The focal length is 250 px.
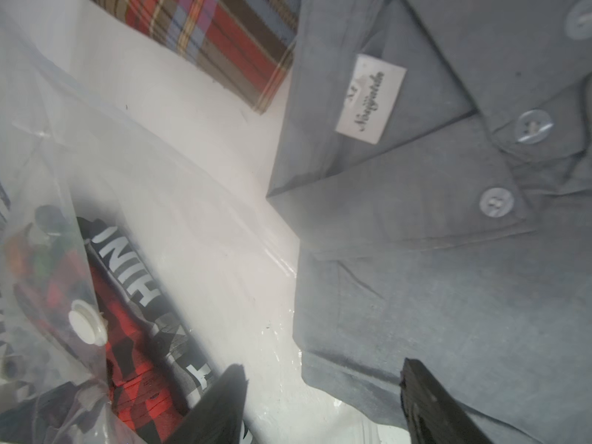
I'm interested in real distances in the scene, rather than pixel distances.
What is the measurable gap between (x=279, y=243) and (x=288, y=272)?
21 millimetres

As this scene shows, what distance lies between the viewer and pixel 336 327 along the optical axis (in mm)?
168

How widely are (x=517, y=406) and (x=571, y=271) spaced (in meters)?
0.07

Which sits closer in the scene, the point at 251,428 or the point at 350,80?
the point at 350,80

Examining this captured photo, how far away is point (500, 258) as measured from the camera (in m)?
0.12

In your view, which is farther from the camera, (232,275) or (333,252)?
(232,275)

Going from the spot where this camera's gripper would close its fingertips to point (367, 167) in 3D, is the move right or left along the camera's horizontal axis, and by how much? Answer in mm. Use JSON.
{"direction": "right", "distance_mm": 31}

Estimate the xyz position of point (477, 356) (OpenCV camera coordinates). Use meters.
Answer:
(0.095, 0.066, 0.131)

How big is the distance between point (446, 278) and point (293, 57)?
13.1 centimetres

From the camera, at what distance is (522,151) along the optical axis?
0.10 meters

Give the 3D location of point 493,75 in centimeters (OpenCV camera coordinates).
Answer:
(7.3, -5.0, 9.4)

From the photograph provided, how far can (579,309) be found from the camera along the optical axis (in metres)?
0.10

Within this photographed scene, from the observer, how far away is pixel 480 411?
0.14 metres

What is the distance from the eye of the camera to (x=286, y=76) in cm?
14.1

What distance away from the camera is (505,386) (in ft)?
0.41

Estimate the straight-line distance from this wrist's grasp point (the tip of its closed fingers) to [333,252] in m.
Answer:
0.07

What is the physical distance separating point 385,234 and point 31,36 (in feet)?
1.26

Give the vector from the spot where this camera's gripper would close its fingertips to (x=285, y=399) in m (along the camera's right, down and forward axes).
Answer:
(-0.014, 0.098, 0.130)

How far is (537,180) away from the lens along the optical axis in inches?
3.91

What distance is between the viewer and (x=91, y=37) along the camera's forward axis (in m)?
0.21

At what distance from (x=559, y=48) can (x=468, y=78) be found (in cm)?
2.5

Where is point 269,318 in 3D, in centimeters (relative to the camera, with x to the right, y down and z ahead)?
(-2.2, 7.4, 20.3)

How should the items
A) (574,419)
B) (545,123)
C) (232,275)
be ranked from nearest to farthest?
(545,123)
(574,419)
(232,275)

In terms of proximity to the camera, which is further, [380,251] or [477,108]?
[380,251]

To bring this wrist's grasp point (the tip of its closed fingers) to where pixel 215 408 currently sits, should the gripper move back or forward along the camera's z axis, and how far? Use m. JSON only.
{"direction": "back", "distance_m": 0.025}

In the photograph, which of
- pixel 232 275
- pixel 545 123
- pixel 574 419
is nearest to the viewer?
pixel 545 123

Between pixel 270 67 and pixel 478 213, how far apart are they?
0.392 feet
